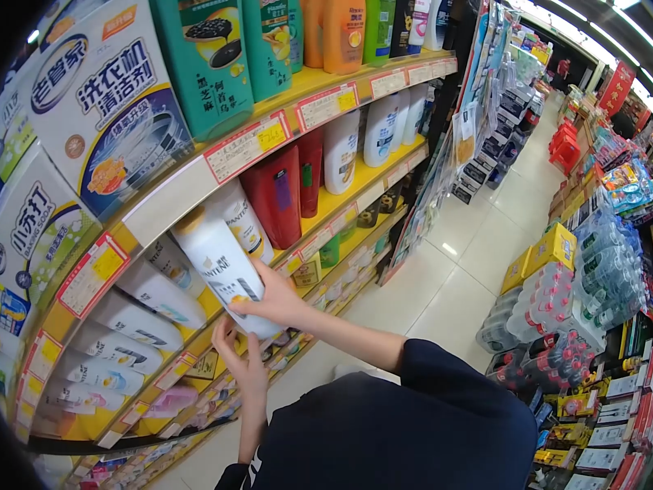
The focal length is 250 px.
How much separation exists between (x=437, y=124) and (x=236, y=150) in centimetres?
58.6

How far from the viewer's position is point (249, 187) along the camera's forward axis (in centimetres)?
29.8

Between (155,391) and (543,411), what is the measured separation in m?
1.516

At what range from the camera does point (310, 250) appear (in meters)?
0.487

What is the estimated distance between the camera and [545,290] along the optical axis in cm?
83.7

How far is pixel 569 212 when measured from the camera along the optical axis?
130.0 cm

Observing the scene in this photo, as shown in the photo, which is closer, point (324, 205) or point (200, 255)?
point (200, 255)

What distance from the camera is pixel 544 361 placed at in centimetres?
71.9

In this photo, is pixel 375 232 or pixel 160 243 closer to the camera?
pixel 160 243

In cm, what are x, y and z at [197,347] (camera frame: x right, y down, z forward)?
(-23.6, 18.1, 37.9)

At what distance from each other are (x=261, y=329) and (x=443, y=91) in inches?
25.35

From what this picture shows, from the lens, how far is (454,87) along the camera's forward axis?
459 millimetres

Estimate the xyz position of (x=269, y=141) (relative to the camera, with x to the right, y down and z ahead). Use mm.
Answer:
(-60, -105, 235)

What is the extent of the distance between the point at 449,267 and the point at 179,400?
1.648m

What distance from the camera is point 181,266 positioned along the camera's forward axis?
0.344 m

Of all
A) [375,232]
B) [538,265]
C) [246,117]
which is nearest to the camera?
[246,117]

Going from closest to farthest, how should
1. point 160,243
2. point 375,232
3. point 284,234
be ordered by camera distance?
point 160,243 → point 284,234 → point 375,232

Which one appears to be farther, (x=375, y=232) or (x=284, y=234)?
(x=375, y=232)

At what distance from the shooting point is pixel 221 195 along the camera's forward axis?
26.3 cm

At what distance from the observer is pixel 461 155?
22.93 inches

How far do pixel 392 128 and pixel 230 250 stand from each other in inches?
16.50

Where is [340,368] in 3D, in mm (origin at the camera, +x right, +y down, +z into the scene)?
(69, 675, 1255)

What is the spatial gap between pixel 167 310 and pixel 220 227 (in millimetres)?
155
